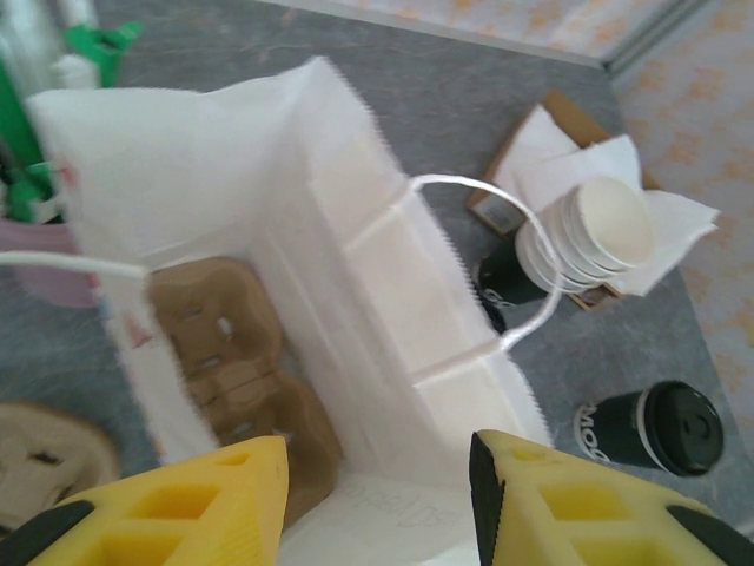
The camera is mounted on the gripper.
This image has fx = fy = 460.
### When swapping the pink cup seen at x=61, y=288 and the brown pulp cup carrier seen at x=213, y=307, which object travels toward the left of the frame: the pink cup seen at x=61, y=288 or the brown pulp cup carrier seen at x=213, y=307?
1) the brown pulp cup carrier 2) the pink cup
1) the brown pulp cup carrier

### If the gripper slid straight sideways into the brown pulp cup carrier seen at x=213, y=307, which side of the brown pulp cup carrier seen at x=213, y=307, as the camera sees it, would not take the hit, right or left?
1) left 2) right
1) left

